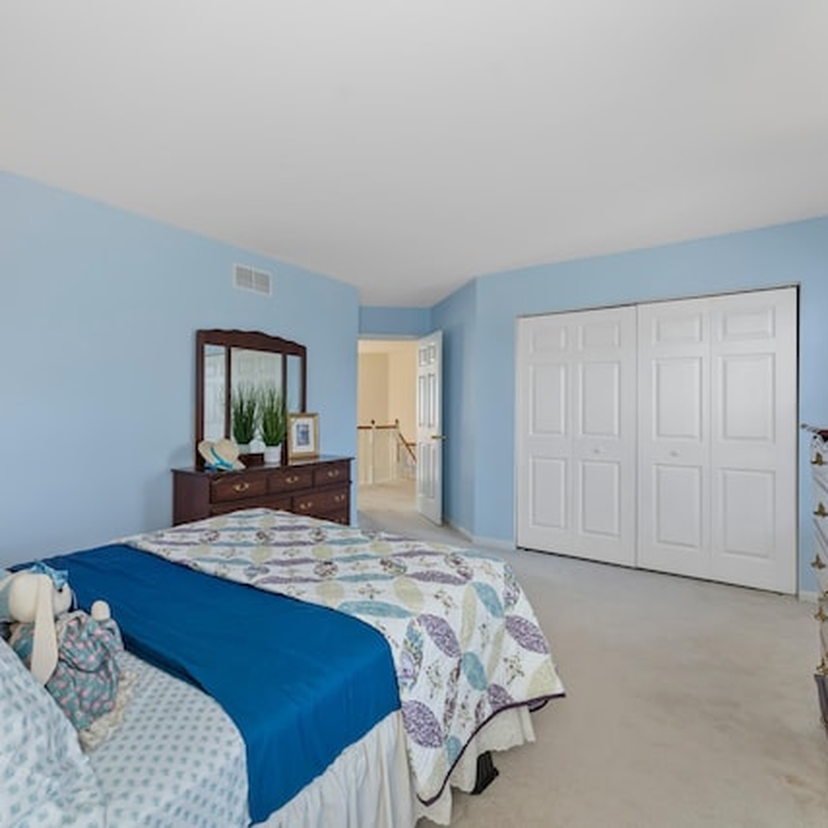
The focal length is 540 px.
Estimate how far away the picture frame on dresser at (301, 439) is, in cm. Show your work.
Edges: (302, 412), (303, 459)
Physical size ≈ 38.7 cm
Size in the image = sqrt((303 - 302)^2 + (459 - 412)^2) = 47 px
Depth = focal length * physical size / size in the image = 540 * 38.7 / 47 = 444.6 cm
